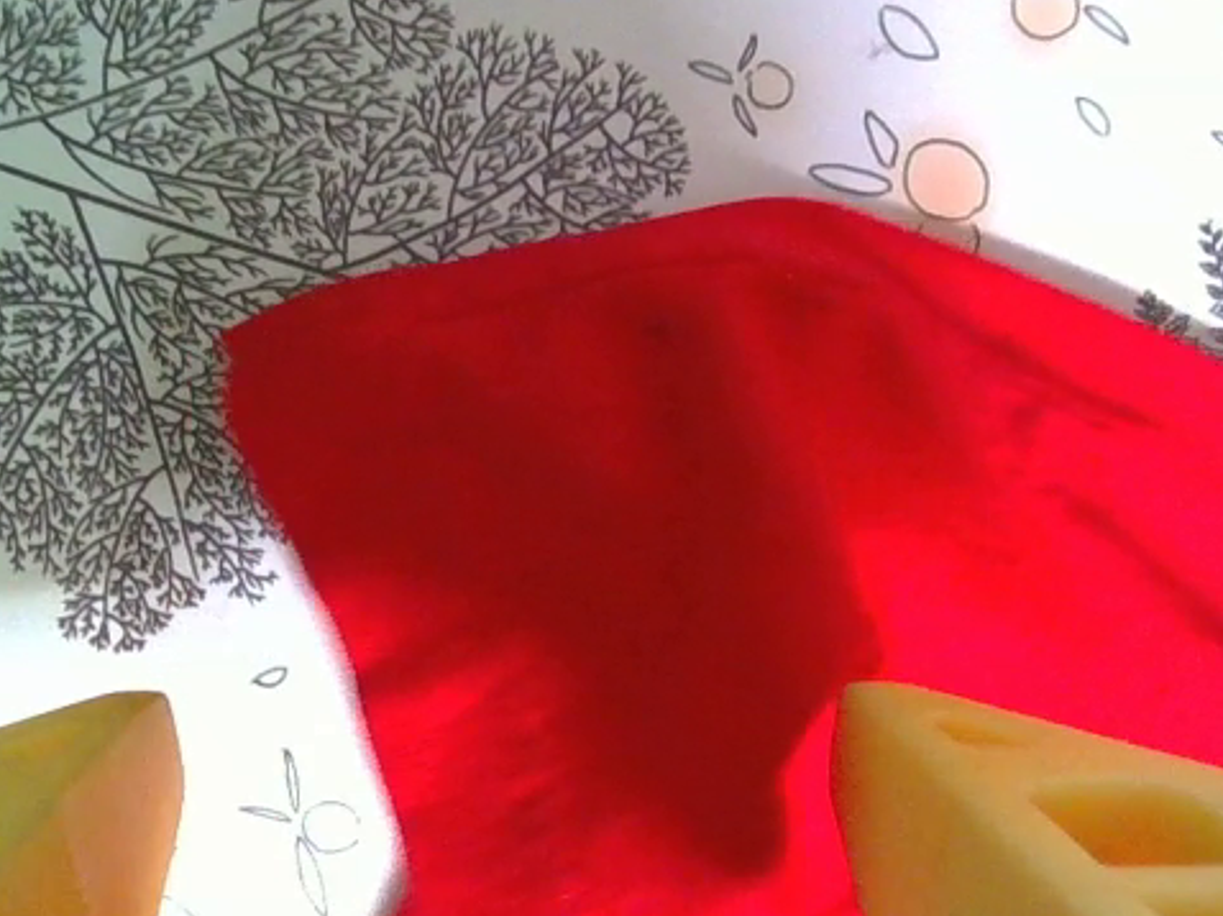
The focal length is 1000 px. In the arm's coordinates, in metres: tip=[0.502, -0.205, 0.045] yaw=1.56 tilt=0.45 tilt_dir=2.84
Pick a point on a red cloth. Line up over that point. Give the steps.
Red cloth: pixel (617, 492)
Going straight down, the gripper lands at: (479, 660)
Offset right in the picture ≈ 0.016 m
Offset up in the picture ≈ 0.019 m
Picture right, in the arm's axes = (cos(yaw), sin(yaw)) = (cos(1.56), sin(1.56)) = (0.011, 1.000)
Picture up, in the arm's axes = (-sin(yaw), cos(yaw)) = (-1.000, 0.011)
Move = offset right × picture right + offset up × picture up = 0.016 × (0.011, 1.000) + 0.019 × (-1.000, 0.011) = (-0.019, 0.016) m
Target = tip + move = (0.502, -0.205) + (-0.019, 0.016) = (0.483, -0.189) m
Distance to move = √((-0.019)² + 0.016²) = 0.025 m
Lined up before moving (within 0.02 m)? 0.025 ≥ 0.02, so no
